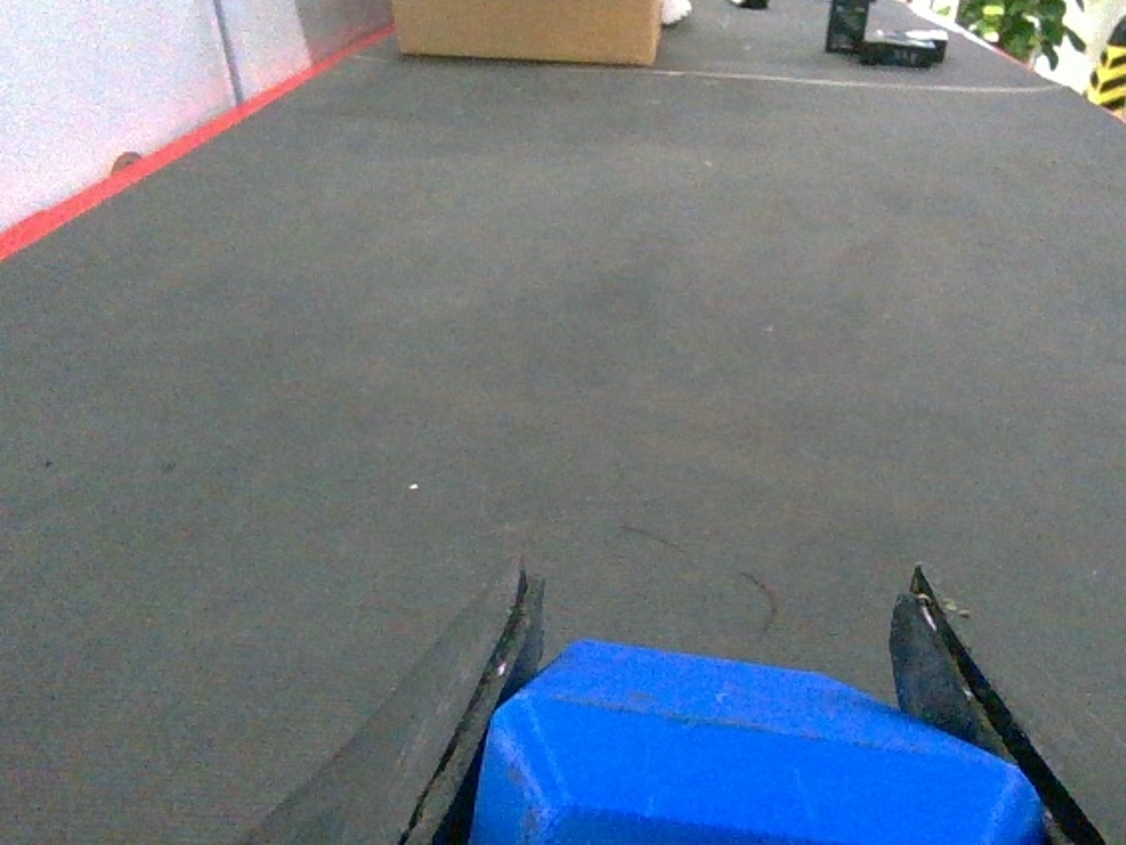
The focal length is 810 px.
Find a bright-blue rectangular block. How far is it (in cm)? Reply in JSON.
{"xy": [626, 746], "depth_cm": 6.6}
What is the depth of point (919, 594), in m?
0.101
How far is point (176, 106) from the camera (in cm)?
99.5
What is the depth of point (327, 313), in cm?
62.5
